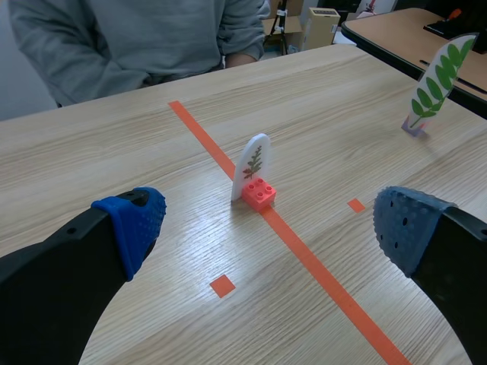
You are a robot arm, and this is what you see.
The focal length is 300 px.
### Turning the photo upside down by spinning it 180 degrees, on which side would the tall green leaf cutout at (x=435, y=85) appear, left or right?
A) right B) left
B

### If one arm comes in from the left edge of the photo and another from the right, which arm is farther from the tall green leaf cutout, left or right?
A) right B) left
B

